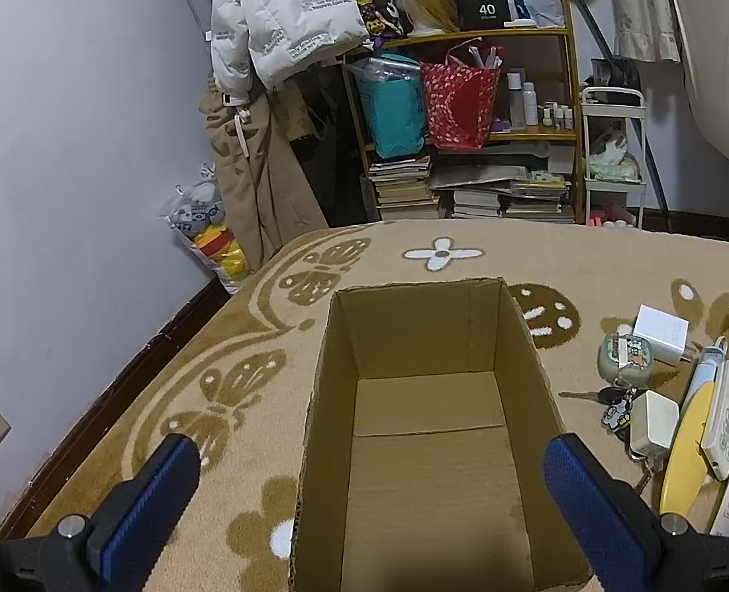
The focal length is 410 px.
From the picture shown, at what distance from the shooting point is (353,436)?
1.146 feet

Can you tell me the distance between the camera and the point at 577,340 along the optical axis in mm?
388

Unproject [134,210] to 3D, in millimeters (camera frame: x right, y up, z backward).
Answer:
(-729, 279, -1137)

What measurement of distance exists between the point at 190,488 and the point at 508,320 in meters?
0.273

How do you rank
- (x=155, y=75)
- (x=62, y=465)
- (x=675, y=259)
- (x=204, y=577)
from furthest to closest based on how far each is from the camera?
(x=155, y=75) → (x=62, y=465) → (x=675, y=259) → (x=204, y=577)

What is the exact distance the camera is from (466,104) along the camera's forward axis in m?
1.000

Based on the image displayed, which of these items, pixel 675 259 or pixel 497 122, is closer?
pixel 675 259

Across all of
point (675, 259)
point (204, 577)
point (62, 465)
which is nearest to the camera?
point (204, 577)

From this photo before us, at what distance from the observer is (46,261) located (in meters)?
0.880

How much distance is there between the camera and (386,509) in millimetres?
285

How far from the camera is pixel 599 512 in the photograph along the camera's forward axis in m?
0.070

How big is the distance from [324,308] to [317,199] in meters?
0.921

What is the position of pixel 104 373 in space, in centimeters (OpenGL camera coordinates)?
(-80.2, -22.5, -106.3)

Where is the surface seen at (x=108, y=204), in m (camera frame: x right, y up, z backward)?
(-0.779, 0.289, -1.050)

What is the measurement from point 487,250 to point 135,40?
1318 mm

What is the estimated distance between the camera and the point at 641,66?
3.250 feet

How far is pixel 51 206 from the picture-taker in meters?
0.879

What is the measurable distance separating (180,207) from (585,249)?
1.167 metres

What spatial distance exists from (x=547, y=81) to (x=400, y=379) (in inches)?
47.19

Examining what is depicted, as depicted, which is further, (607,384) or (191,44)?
(191,44)

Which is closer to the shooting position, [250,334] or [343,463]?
[343,463]

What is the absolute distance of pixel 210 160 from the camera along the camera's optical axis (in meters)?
1.380

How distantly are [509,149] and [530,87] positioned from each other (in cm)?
22.0
